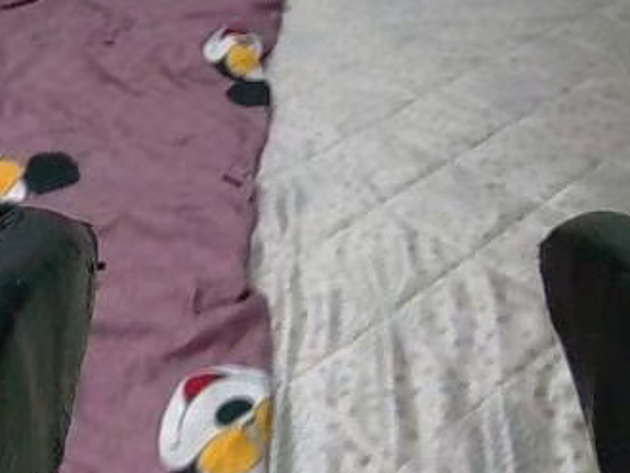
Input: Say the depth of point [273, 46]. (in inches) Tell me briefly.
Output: Point [273, 46] appears at a camera distance of 34.9in.
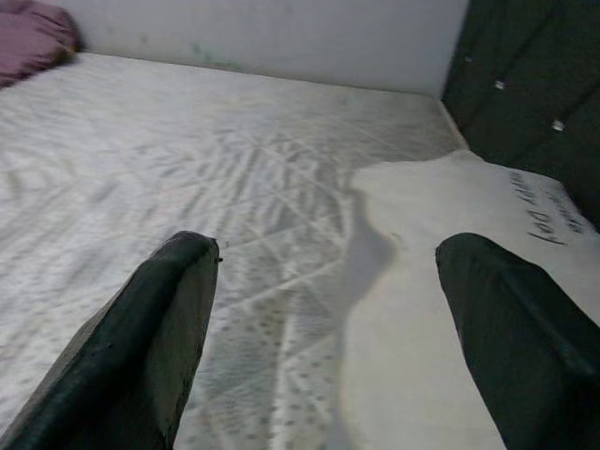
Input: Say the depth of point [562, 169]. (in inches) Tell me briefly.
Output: Point [562, 169] appears at a camera distance of 22.1in.
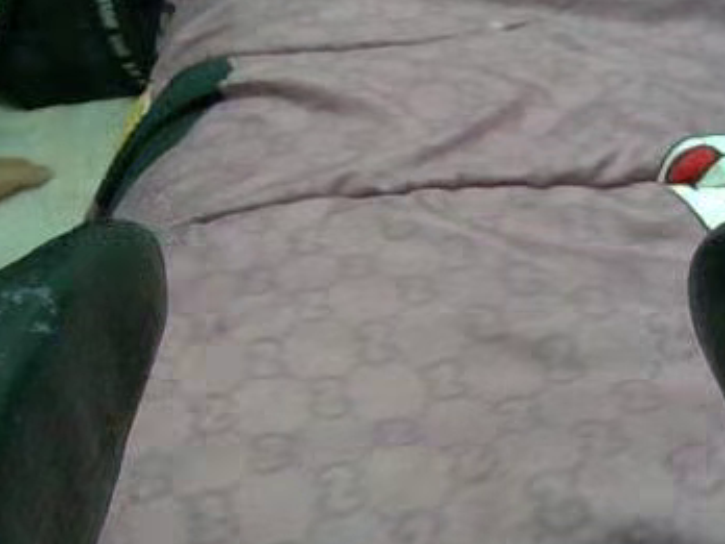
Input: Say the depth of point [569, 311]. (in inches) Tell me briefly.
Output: Point [569, 311] appears at a camera distance of 10.6in.
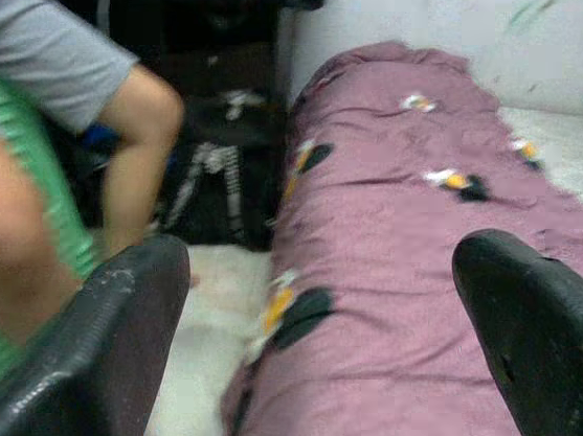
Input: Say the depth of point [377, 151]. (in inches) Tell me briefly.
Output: Point [377, 151] appears at a camera distance of 34.7in.
